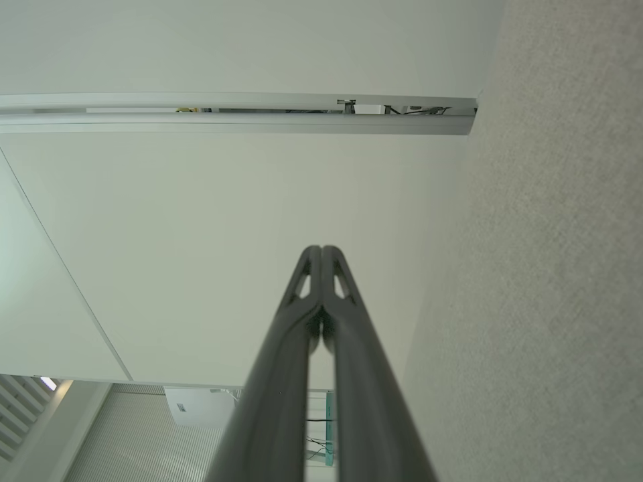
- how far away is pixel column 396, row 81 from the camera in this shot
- 60.0 centimetres.
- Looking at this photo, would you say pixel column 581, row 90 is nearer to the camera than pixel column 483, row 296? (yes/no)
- Yes.
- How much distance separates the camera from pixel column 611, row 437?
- 15.3 centimetres.
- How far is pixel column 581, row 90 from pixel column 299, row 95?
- 52.3 centimetres.
